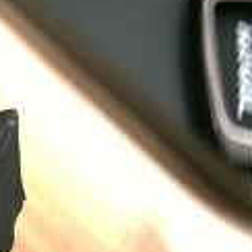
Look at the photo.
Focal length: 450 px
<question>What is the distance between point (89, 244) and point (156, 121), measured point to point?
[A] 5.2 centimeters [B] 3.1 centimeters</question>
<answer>[A] 5.2 centimeters</answer>
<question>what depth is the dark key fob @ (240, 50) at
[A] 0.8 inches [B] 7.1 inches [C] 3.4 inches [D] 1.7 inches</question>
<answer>[B] 7.1 inches</answer>
